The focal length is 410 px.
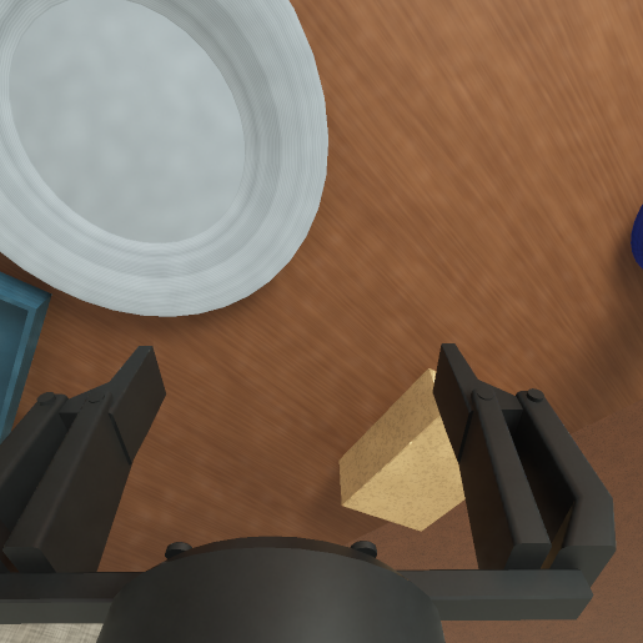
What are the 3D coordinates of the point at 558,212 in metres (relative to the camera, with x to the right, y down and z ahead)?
(0.143, -0.065, 0.245)

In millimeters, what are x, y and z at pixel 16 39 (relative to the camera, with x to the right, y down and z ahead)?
(-140, -130, 190)

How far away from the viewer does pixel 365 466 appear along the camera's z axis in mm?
332

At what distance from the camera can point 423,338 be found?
11.71 inches

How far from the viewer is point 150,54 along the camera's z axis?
19.4 centimetres

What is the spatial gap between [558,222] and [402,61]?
134mm

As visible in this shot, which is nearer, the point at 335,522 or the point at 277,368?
the point at 277,368

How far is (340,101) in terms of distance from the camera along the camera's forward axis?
0.690 feet

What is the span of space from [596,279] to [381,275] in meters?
0.145

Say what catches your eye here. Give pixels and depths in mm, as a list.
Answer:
- plate (146, 136): 215 mm
- box (403, 463): 306 mm

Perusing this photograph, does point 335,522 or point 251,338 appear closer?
point 251,338

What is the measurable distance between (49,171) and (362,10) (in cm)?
18.2

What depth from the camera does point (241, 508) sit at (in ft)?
1.373

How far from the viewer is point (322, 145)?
0.204m

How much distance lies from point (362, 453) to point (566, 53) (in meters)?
0.295

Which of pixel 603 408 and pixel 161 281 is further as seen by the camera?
pixel 603 408

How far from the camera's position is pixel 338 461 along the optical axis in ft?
1.237

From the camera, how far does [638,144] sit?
22.4 cm
